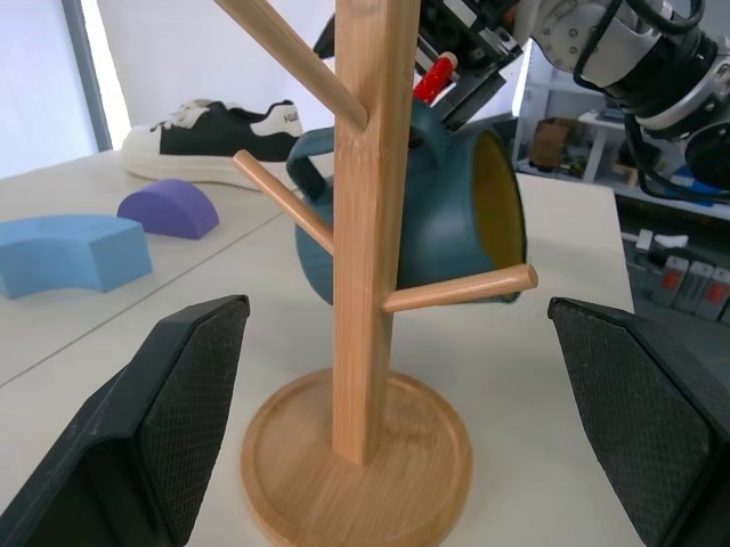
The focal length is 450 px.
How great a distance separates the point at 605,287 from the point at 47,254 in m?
0.482

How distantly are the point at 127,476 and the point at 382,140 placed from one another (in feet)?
0.399

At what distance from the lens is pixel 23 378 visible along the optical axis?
285mm

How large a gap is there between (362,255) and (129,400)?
118 millimetres

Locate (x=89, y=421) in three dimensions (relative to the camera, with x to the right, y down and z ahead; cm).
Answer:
(-3.7, 1.9, 5.9)

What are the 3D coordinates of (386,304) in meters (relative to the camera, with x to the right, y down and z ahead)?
(0.009, 0.012, 0.183)

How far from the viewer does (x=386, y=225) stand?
0.545 ft

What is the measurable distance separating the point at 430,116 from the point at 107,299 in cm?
31.5

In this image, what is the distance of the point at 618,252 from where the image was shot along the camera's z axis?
47.7cm

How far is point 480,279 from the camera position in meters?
0.152

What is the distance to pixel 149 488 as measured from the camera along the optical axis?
0.061 m

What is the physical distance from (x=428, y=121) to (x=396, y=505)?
0.578 ft

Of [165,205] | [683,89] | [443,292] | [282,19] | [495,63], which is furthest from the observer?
[165,205]

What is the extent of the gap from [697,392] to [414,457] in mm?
193

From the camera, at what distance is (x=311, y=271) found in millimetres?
213

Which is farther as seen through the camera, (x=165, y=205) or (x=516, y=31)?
(x=165, y=205)

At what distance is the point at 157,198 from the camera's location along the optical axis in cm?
45.3

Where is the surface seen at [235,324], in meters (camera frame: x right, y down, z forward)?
(-0.027, 0.010, 0.096)

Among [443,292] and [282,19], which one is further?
[443,292]

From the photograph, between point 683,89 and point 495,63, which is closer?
point 495,63

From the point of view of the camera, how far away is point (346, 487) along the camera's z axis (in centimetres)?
22.1

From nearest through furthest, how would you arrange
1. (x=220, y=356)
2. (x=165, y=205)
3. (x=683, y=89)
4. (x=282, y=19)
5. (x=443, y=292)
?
(x=220, y=356)
(x=282, y=19)
(x=443, y=292)
(x=683, y=89)
(x=165, y=205)

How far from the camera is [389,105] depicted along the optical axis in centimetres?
14.6
